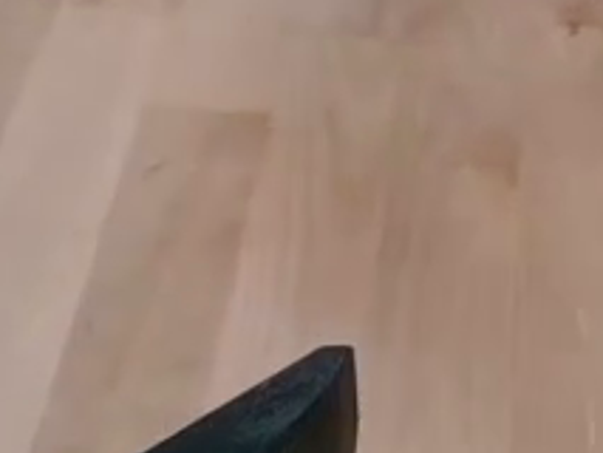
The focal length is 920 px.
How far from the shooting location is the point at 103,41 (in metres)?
0.385

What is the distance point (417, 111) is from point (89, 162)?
0.118 meters

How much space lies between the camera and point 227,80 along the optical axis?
36.6 centimetres

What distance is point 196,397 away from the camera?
291 mm

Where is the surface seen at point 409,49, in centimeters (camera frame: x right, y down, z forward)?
(4.3, -7.1, 36.7)

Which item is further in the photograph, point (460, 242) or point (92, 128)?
point (92, 128)

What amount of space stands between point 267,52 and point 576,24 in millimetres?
125

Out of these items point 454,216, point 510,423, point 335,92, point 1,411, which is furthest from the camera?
point 335,92

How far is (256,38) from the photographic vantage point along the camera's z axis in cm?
37.8

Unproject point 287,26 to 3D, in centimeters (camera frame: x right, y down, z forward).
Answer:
(-0.4, -8.0, 38.0)

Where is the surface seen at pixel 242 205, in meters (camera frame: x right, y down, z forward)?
(-0.019, -0.007, 0.331)

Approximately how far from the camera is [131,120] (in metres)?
0.358

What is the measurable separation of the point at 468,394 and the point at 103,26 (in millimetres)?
213

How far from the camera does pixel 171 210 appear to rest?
0.333m

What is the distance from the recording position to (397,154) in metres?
0.337

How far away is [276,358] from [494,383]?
68 mm

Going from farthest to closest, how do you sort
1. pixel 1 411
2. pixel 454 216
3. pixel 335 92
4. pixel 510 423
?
pixel 335 92 → pixel 454 216 → pixel 1 411 → pixel 510 423

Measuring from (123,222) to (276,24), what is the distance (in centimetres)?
10.7

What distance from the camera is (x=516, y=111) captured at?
1.125 ft

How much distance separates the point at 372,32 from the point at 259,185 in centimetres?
8.6

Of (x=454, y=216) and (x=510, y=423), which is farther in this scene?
(x=454, y=216)

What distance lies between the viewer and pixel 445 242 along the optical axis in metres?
0.312

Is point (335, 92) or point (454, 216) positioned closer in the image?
point (454, 216)
